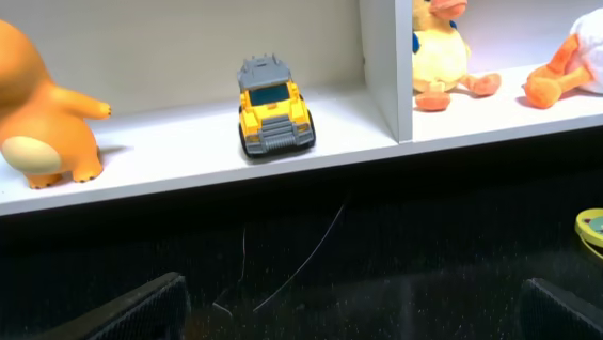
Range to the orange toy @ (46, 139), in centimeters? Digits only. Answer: 27.9
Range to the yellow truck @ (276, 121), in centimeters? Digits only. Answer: 28.4
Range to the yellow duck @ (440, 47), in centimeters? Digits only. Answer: 33.9
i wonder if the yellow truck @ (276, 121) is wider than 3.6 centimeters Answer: yes
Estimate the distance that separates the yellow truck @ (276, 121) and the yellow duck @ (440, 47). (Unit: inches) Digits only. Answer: 7.2
